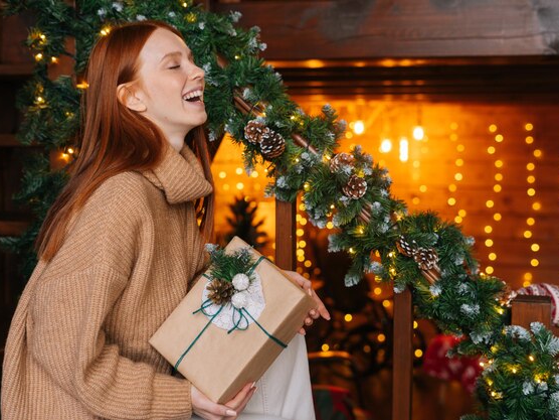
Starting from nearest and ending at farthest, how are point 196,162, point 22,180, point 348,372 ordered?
point 196,162 → point 22,180 → point 348,372

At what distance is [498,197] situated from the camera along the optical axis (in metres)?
4.69

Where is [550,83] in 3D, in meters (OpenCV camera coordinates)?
(1.44, -0.67, 3.48)

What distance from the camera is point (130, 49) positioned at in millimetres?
1489

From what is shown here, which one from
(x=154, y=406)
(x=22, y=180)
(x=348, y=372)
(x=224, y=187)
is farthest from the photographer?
(x=224, y=187)

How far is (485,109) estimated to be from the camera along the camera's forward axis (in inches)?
183

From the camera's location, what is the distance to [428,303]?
1.62m

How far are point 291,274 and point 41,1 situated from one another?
1.22 meters

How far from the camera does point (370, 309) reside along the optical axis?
15.3ft

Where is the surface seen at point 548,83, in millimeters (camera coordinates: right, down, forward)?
(1431, -674, 3490)

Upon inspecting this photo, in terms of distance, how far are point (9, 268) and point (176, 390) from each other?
1.95m

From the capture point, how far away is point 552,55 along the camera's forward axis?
2.28 m

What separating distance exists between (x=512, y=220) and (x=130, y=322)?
3.90 m

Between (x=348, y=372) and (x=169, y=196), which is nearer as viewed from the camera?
(x=169, y=196)

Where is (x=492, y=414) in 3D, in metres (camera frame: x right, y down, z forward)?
(0.49, 0.47, 1.52)

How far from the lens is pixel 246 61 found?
1.77 m

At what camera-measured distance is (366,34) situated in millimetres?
2410

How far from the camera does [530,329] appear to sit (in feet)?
5.08

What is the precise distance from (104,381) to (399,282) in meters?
0.75

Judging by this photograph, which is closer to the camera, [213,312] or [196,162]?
[213,312]

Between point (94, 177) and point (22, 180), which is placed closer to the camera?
point (94, 177)

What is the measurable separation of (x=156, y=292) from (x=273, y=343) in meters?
0.27

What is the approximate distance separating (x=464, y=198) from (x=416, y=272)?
3309mm
